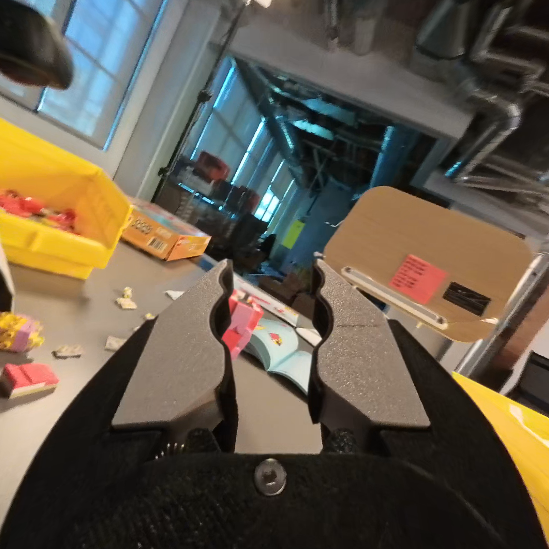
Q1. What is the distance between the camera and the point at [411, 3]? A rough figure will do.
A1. 268 cm

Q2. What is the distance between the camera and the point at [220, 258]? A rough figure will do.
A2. 461 cm

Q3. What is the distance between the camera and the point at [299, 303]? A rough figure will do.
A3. 309 cm

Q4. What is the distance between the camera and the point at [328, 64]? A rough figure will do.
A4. 291 cm

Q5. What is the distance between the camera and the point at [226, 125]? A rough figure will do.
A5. 489 cm

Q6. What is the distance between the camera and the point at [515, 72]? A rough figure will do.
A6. 239 cm

